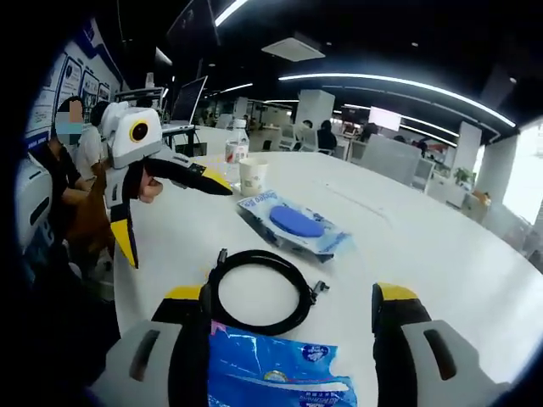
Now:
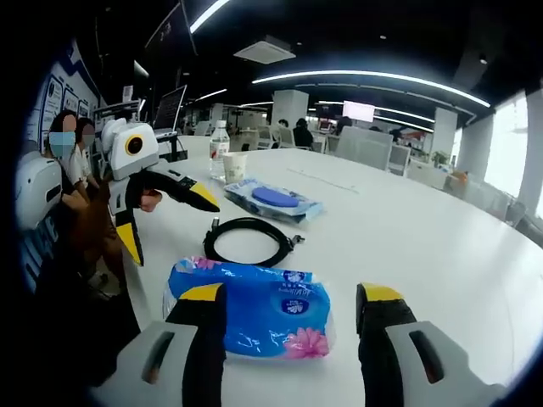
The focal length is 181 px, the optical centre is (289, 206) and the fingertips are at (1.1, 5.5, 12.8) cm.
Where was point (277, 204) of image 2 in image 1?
[298, 233]
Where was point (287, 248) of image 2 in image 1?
[308, 303]
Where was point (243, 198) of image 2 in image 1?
[260, 221]
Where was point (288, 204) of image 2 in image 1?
[312, 233]
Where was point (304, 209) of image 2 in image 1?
[330, 244]
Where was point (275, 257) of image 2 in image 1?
[293, 316]
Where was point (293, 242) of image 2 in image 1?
[315, 292]
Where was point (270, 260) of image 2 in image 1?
[287, 321]
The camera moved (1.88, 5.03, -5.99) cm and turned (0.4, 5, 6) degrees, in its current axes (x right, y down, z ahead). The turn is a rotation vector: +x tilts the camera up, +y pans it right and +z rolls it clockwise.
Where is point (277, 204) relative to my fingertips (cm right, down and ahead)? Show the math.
Same point in image 1: (298, 233)
Lens distortion: small
Corrected for the turn = (298, 233) rotated by (-0.4, -5, -6) degrees = (285, 234)
Shift in y = 234 - 204 = 30 px
Pixels from centre = 234 - 206 = 28 px
Depth = (focal length * move down - pixels from centre * move ahead) / shift = (181 * 5.03 - 28 * (-5.99)) / 30 = (910.43 - (-167.72)) / 30 = 1078.15 / 30 = 35.9 cm
Right of the camera = (x - centre x) * depth / focal length = (277 - 289) * 35.9 / 181 = -2.4 cm
Down from the camera = (y - centre y) * depth / focal length = (204 - 206) * 35.9 / 181 = -0.4 cm
Offset = (right, down, depth) - fingertips = (-2.4, -0.4, 35.9) - (1.1, 5.5, 12.8) = (-3.5, -5.9, 23.1) cm
Between the fingers? no
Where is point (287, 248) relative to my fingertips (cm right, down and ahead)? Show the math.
Same point in image 1: (308, 303)
Lens distortion: too large to triangulate
Depth ≈ 23.9 cm
Right of the camera ≈ -0.3 cm
Down from the camera ≈ 5.7 cm
Offset = (right, down, depth) - fingertips = (-0.3, 5.7, 23.9) - (1.1, 5.5, 12.8) = (-1.4, 0.2, 11.1) cm
Between the fingers? no
